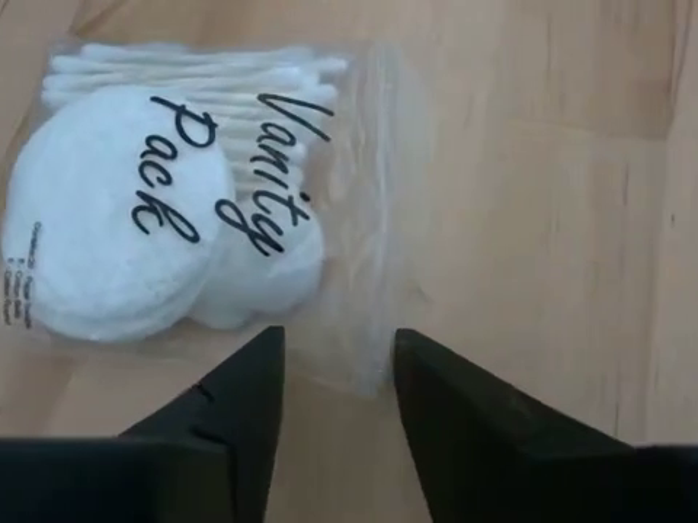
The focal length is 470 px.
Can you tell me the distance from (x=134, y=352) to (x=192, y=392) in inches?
2.04

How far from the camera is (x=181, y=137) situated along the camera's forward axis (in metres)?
0.106

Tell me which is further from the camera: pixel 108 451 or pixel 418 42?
pixel 418 42

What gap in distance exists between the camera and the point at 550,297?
0.116 metres

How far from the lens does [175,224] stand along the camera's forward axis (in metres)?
0.100

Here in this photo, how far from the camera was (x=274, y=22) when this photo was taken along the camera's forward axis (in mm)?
144

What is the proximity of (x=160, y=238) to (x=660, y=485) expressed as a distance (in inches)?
3.61

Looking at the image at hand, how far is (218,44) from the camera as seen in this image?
5.58 inches

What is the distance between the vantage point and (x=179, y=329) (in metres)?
0.115

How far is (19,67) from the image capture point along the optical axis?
0.143 m

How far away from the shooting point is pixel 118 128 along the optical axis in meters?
0.107

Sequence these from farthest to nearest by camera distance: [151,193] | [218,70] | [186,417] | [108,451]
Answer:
[218,70]
[151,193]
[186,417]
[108,451]

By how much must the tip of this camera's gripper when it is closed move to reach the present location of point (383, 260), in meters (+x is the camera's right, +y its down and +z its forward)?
(0.008, -0.019, 0.009)

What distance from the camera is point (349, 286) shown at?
0.382 feet

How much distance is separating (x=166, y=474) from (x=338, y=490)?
0.246 ft

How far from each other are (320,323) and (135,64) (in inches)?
3.33

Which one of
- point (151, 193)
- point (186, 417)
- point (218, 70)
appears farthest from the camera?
point (218, 70)

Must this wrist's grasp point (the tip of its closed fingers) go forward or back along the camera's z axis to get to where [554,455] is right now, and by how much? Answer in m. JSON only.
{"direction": "back", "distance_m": 0.052}

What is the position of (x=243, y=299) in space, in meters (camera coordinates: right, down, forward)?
(-0.024, 0.009, 0.103)

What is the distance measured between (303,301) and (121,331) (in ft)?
0.136

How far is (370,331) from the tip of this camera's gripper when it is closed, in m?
0.007

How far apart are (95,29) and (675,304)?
182mm

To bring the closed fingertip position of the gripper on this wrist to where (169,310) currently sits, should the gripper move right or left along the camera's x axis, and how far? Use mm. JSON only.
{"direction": "left", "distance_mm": 40}

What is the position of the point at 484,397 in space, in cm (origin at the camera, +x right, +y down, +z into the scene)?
(2.0, 2.1, 7.3)

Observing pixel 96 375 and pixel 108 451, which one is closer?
pixel 108 451

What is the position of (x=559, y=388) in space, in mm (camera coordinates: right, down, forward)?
(47, 28, 109)

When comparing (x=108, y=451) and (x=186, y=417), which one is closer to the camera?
(x=108, y=451)
